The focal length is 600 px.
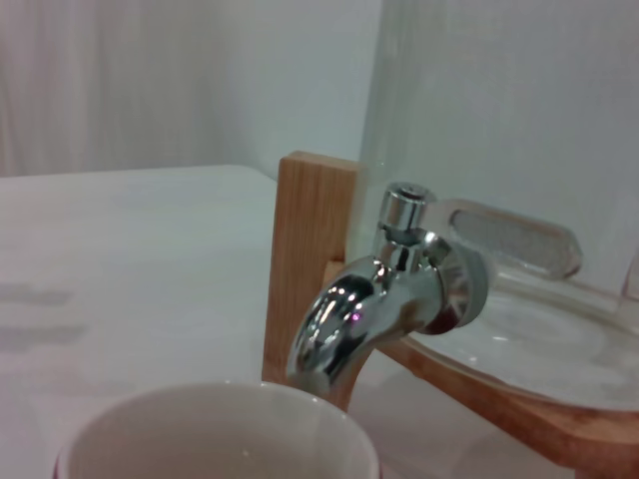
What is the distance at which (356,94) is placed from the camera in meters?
0.565

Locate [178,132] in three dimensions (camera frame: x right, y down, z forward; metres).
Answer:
(-0.197, -0.147, 0.809)

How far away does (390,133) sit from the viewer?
197mm

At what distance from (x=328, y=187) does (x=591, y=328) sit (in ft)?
0.378

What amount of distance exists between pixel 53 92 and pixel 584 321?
1072 mm

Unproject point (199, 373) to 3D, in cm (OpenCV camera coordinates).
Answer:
(-7.3, 7.6, 34.8)

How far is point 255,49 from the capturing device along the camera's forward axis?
2.149ft

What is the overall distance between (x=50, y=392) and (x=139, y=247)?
183 millimetres

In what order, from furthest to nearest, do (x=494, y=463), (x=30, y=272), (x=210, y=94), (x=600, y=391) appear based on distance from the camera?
(x=210, y=94)
(x=30, y=272)
(x=494, y=463)
(x=600, y=391)

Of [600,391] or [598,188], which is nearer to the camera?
[598,188]

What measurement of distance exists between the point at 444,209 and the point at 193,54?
0.662 metres

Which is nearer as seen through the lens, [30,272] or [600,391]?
[600,391]

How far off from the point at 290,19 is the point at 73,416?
438 mm

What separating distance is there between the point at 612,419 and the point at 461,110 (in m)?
0.104

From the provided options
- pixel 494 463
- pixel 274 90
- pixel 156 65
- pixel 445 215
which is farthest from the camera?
pixel 156 65

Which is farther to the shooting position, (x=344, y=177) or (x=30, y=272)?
(x=30, y=272)

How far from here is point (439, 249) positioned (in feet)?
0.580

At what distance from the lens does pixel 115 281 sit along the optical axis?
43.1 centimetres

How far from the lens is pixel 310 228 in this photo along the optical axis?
0.862ft

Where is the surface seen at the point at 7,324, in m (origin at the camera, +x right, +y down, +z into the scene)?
(-0.191, 0.050, 0.366)

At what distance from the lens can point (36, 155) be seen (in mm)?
1175

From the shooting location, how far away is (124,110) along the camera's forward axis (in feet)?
2.930

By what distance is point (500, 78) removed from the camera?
0.166 metres
